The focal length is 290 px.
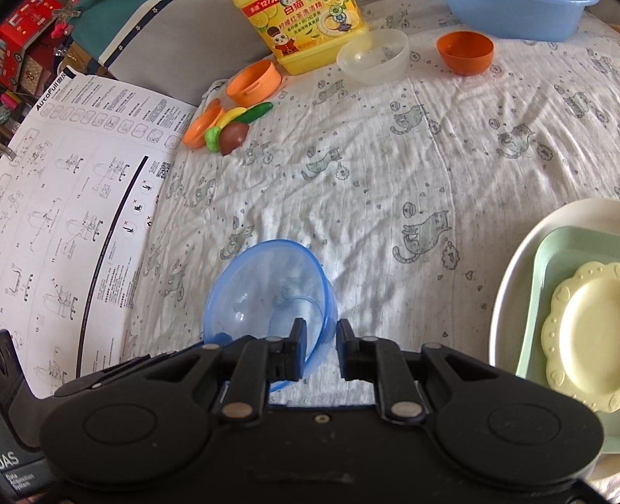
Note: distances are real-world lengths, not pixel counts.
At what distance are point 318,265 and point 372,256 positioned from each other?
76mm

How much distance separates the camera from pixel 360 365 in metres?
0.095

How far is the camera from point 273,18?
28.9 cm

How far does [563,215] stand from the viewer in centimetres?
13.9

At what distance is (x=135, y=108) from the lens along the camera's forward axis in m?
0.522

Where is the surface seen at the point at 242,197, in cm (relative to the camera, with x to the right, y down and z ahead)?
(-8.9, -6.5, 31.1)

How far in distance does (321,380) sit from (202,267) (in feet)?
0.624

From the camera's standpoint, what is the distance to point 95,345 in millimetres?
366

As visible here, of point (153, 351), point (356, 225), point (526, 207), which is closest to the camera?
point (526, 207)

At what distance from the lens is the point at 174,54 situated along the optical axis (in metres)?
0.477

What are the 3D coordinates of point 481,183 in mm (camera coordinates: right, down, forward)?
(126, -57, 196)

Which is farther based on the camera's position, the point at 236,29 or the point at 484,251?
the point at 236,29

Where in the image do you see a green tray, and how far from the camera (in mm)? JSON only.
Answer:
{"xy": [542, 278], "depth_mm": 144}

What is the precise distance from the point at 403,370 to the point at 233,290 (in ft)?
0.454

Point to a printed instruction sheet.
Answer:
(66, 194)

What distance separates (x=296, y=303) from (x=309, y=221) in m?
0.101

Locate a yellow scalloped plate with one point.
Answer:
[580, 328]

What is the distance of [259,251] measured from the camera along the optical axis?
180 mm

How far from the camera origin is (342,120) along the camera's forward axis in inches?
11.51

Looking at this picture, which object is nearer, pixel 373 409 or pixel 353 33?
pixel 373 409

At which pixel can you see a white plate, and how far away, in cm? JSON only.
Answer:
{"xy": [515, 271], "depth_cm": 14.9}
